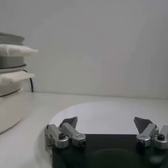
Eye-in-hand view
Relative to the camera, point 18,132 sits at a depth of 0.370 metres.
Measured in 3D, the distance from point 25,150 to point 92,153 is 0.222 metres.
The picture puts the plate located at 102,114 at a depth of 0.455 metres.
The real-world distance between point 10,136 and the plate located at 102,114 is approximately 0.246 metres.
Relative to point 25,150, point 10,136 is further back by 0.048 metres.
